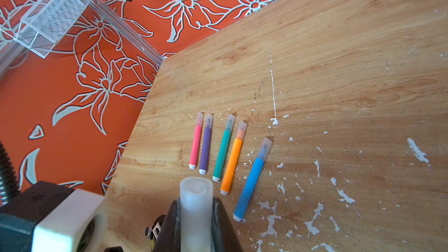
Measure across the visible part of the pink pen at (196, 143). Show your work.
Actual span ≈ 13.6 cm
Endpoints: (192, 169), (201, 112)
Span in pixels = sqrt((201 - 192)^2 + (169 - 112)^2) = 58 px
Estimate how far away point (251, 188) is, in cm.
31.8
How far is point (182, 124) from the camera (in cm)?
55.1
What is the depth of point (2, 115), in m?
0.54
